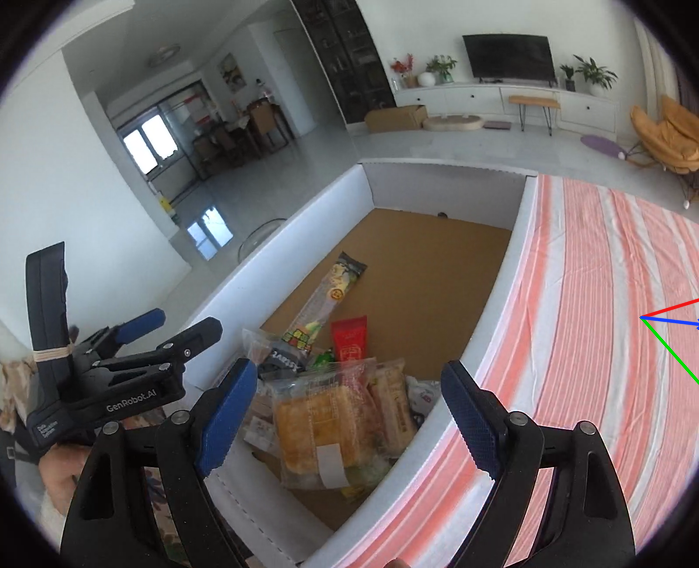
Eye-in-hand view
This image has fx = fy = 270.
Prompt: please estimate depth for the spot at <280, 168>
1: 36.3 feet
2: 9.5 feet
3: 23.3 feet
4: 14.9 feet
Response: 2

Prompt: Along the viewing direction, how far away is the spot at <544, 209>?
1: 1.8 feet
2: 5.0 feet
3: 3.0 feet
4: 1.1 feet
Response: 4

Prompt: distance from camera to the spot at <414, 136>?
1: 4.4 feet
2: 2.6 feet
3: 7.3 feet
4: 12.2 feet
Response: 3

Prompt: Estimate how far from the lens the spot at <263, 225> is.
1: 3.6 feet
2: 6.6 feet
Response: 2

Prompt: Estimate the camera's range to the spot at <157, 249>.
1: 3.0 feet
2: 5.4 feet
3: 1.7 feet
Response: 2

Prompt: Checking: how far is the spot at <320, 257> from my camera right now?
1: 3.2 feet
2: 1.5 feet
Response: 2

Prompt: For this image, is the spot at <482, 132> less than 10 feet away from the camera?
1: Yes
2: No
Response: 1

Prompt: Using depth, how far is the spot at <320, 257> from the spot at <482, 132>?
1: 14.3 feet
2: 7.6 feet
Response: 2

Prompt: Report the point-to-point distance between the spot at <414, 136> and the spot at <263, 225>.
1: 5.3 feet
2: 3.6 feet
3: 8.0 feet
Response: 1

